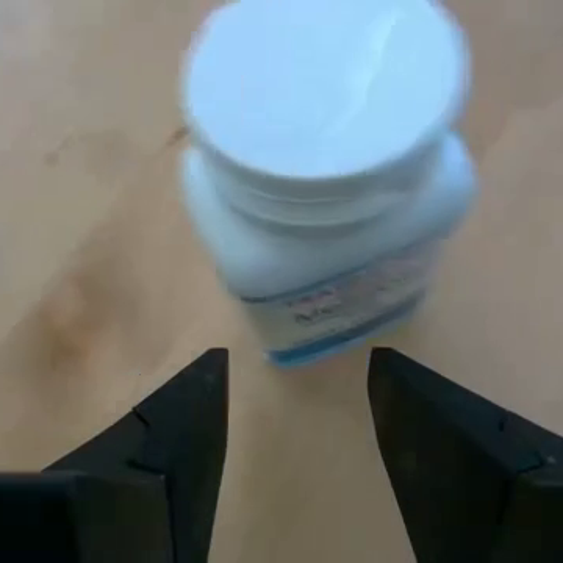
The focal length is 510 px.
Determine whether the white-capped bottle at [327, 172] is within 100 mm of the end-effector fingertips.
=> yes
